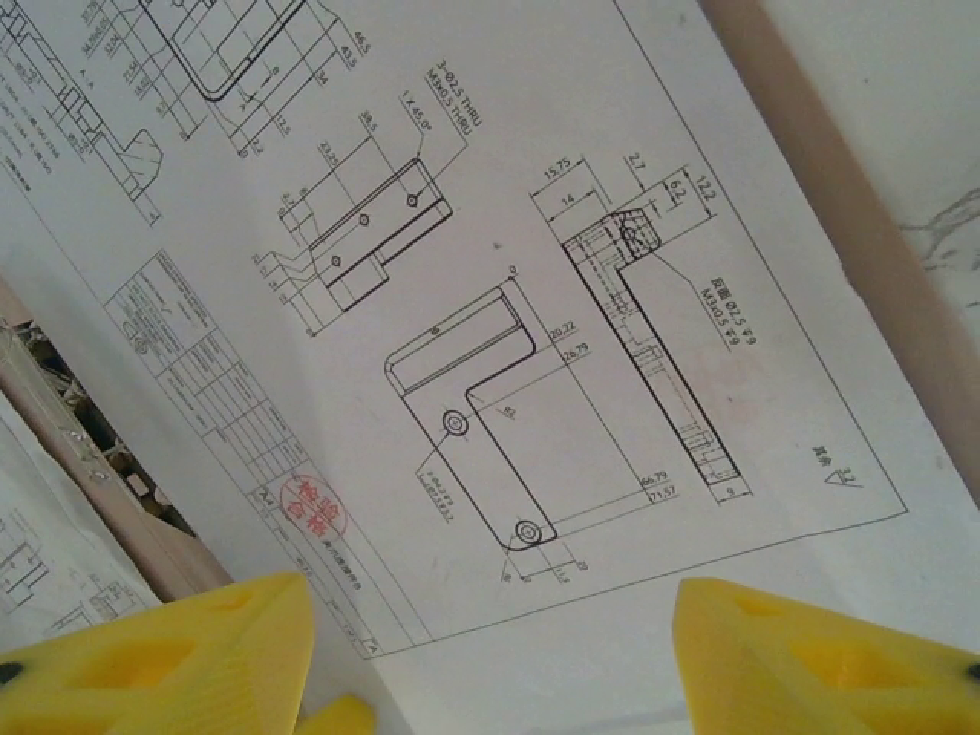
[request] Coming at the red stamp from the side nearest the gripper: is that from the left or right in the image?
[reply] right
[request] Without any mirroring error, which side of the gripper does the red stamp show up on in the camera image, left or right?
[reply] left
